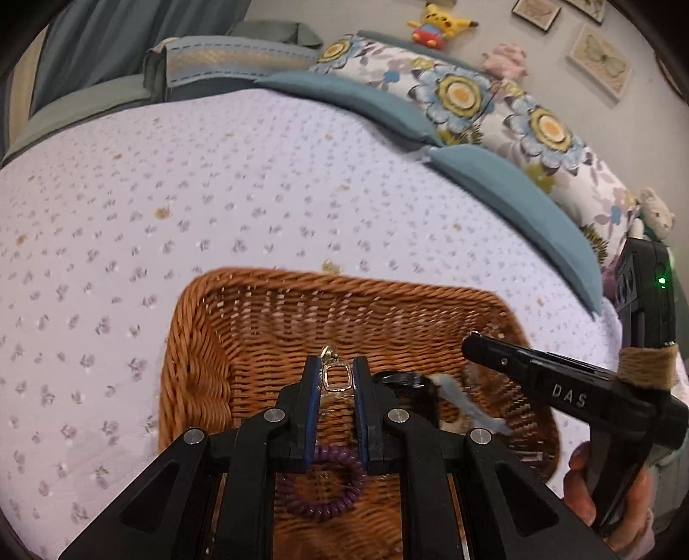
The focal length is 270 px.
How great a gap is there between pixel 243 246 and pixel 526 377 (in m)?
0.265

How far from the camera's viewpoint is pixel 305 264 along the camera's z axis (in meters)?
0.269

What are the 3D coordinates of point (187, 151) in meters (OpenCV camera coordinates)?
(-0.252, -0.238, 0.345)

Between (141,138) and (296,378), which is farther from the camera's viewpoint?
(141,138)

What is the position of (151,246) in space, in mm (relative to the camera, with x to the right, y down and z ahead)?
(-190, -49, 218)

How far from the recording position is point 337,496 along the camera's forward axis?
0.132 m

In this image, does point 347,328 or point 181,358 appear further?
point 347,328

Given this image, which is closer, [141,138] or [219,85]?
[141,138]

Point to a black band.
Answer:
[400,379]

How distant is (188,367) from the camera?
0.385 feet

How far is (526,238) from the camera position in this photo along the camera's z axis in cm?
54.6

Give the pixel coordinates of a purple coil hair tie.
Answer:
[321,486]

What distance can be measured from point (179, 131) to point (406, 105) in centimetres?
58.6

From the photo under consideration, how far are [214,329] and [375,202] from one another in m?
0.361

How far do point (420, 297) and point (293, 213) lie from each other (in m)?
0.193

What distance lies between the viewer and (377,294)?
193 mm

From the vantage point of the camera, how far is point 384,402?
8.7cm

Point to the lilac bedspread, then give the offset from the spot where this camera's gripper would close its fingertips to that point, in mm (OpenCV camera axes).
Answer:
(215, 194), offset (-157, -162, 164)

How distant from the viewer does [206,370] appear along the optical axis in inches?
5.38

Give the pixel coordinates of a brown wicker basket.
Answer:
(198, 344)

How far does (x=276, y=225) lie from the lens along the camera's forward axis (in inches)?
11.52

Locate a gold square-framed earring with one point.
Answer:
(335, 377)
